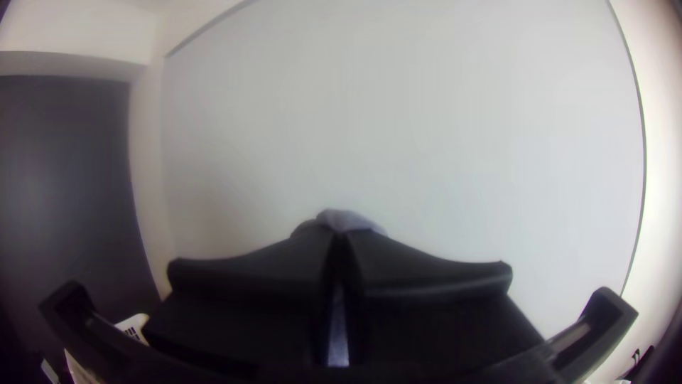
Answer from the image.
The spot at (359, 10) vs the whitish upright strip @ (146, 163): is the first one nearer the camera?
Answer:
yes
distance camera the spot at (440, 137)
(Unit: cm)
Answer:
50.4 cm
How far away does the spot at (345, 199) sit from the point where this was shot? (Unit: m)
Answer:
0.594 m
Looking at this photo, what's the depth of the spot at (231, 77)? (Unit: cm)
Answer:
72.4 cm
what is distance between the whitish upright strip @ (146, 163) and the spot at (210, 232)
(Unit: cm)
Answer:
67.6 cm
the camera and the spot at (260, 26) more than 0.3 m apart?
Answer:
yes
